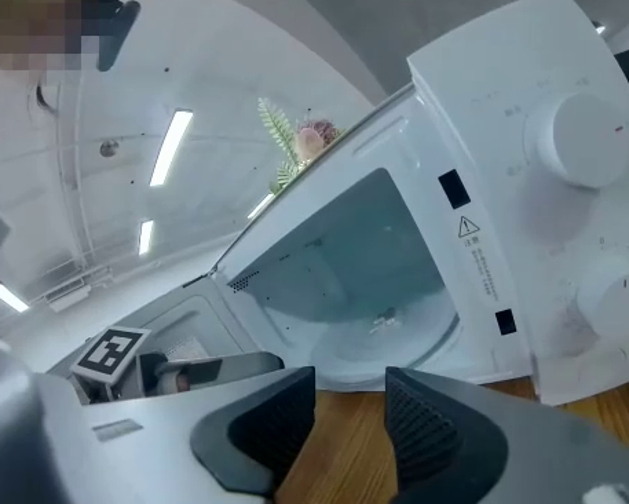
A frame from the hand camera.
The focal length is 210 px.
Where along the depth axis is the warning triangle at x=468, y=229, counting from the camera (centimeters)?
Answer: ~10.5 cm
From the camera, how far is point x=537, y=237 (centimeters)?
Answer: ~6.2 cm
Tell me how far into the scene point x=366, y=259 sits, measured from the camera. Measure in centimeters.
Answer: ~43.2 cm
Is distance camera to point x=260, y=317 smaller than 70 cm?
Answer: yes
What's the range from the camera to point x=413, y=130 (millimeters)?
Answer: ~107 mm
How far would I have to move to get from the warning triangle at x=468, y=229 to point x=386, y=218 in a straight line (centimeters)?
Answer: ~27.4 cm
